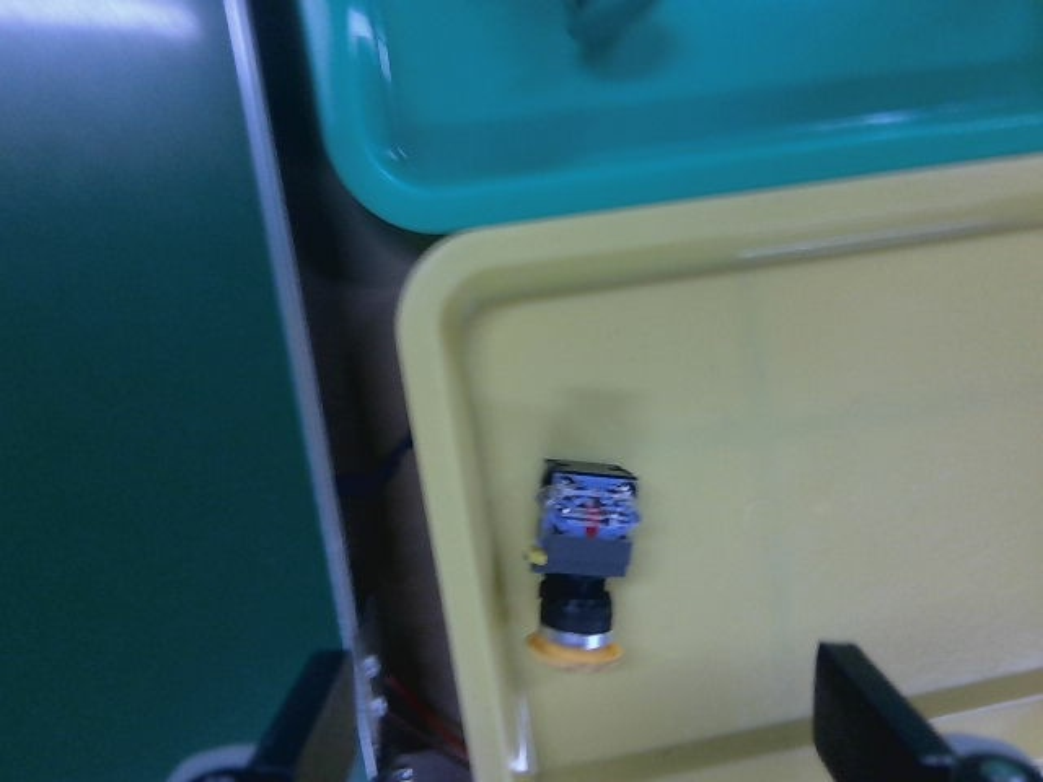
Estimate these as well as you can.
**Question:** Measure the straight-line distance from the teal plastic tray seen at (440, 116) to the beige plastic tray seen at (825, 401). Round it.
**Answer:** Approximately 19 cm.

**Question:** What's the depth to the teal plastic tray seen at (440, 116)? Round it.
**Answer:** Approximately 29 cm.

